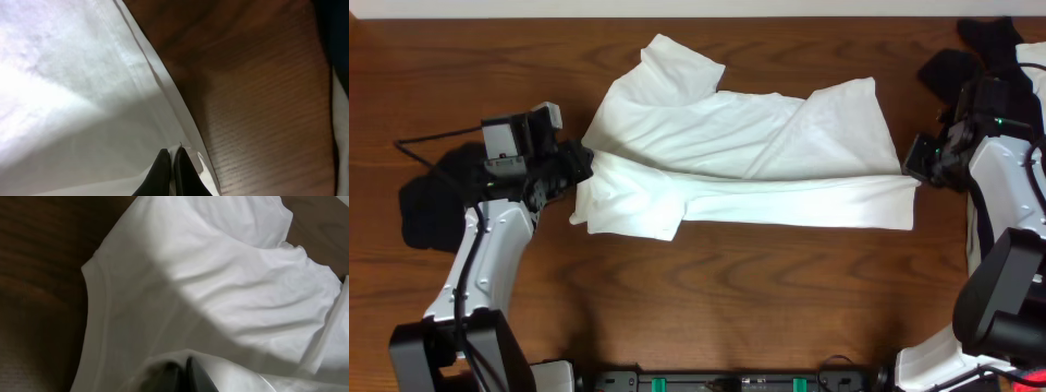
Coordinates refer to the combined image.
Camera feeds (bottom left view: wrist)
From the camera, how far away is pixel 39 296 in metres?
0.171

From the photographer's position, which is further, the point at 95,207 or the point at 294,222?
the point at 294,222

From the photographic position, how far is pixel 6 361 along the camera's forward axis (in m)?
0.156

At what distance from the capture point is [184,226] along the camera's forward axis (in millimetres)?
246

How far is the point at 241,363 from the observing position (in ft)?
0.842

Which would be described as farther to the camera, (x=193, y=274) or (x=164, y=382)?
(x=193, y=274)

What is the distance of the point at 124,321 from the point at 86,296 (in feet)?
0.133

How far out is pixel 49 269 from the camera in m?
0.177

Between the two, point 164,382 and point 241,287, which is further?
point 241,287

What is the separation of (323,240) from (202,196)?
0.989 ft

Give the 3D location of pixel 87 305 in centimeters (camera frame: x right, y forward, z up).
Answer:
(-7.8, 18.6, -1.0)

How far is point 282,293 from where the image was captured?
0.311m

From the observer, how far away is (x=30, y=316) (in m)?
0.166

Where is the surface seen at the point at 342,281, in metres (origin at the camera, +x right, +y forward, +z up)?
(0.359, 0.413, 0.026)

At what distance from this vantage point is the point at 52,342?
0.171 m

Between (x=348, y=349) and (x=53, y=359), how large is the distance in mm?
498

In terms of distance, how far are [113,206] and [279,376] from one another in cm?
30.7

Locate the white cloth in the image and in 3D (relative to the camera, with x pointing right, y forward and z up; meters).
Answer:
(234, 290), at (0.079, 0.266, 0.005)
